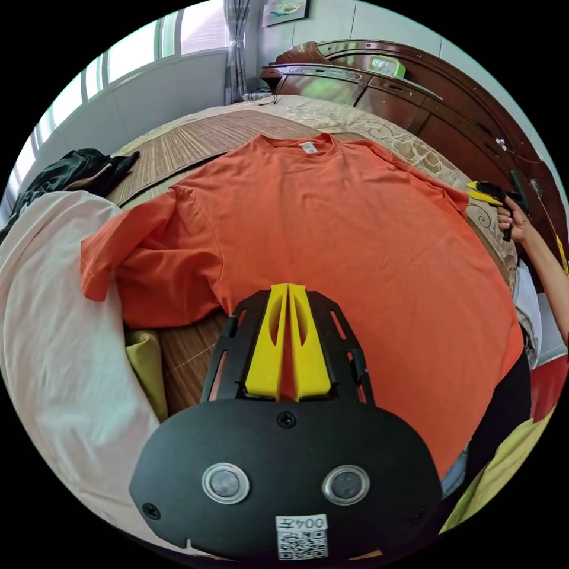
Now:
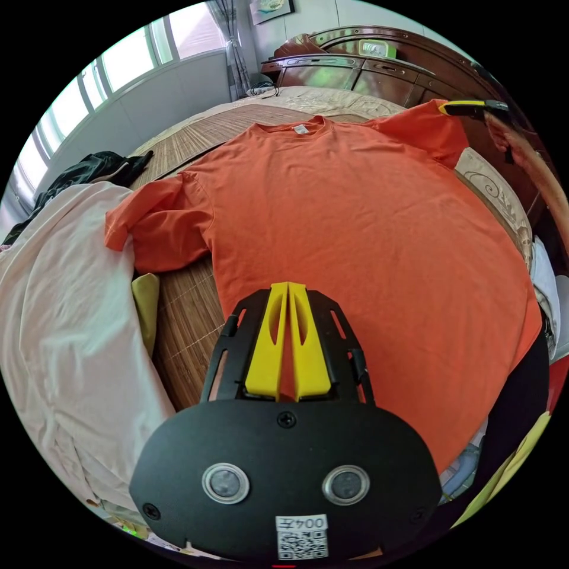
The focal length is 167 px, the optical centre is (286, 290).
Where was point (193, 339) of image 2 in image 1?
hidden
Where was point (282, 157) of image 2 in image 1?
[294, 182]
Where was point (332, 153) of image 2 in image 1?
[347, 183]
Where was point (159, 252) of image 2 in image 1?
[155, 303]
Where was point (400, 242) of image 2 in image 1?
[417, 295]
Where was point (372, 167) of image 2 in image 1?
[386, 203]
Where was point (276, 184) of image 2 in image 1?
[293, 218]
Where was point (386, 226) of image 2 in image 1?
[405, 278]
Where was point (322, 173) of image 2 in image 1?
[340, 210]
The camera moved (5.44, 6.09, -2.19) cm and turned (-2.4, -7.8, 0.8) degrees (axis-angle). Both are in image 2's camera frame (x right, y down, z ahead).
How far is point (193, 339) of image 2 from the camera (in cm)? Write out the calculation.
In image 1: hidden, so can't triangulate
Estimated depth ≈ 16.6 cm
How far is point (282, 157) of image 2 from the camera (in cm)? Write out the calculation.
In image 1: (294, 182)
Lens distortion: too large to triangulate
Estimated depth ≈ 26.9 cm
